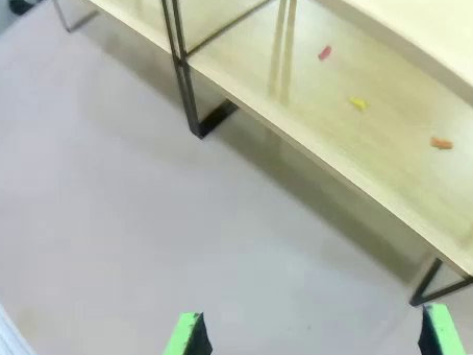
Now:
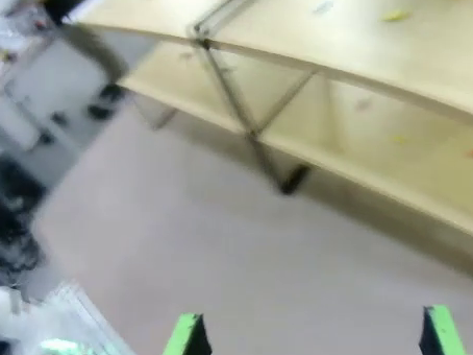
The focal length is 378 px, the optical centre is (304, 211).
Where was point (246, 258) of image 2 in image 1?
[142, 202]
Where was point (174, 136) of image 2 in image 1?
[89, 43]
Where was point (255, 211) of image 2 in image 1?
[162, 147]
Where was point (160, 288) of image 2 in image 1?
[40, 222]
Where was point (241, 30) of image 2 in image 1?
out of view
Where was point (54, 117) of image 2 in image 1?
out of view
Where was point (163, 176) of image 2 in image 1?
[65, 87]
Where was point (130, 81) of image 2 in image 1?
out of view
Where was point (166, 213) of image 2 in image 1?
[59, 131]
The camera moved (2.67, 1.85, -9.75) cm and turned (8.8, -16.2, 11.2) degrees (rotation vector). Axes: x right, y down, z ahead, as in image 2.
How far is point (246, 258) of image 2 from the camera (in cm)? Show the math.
Match in image 1: (142, 202)
Lens distortion: too large to triangulate
Depth ≈ 64.1 cm
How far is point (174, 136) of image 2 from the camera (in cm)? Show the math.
Match in image 1: (89, 43)
Lens distortion: too large to triangulate
Depth ≈ 83.9 cm
